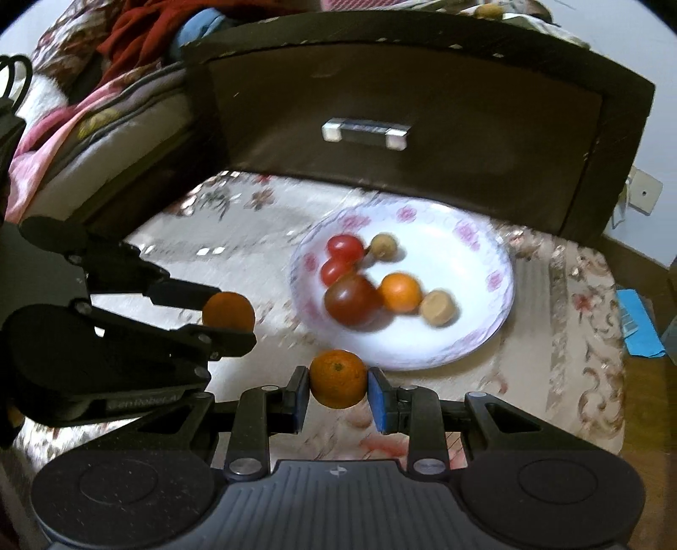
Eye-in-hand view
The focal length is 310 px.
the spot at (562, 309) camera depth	0.229 meters
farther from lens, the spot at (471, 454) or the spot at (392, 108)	the spot at (392, 108)
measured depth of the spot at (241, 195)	0.388 meters
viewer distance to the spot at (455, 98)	0.231 meters
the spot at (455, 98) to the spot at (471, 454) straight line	0.285 meters
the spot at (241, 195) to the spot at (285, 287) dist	0.181 meters
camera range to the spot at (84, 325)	0.079 meters
